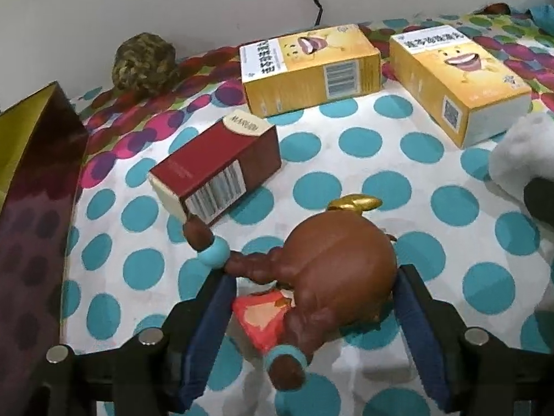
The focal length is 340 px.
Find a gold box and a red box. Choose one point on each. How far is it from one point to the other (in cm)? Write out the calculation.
Gold box: at (320, 66), depth ≈ 19.1 cm
Red box: at (225, 163), depth ≈ 14.5 cm
Offset in the image plane ≈ 7.3 cm
Depth offset = 19.1 − 14.5 = 4.6 cm
Straight-line distance = √(offset in the image plane² + depth offset²) = √(7.3² + 4.6²) = 8.6 cm
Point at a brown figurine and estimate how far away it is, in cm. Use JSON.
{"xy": [338, 264], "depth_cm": 10.3}
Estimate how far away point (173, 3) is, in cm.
25.2
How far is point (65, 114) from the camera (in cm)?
19.7
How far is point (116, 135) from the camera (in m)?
0.23
